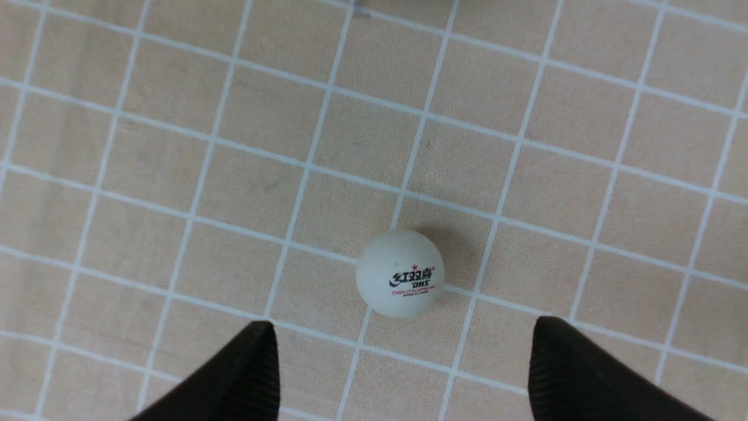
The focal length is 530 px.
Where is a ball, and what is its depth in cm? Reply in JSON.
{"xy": [401, 264], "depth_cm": 21.8}
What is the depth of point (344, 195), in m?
0.256
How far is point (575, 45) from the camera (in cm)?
25.3
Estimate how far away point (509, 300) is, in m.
0.257
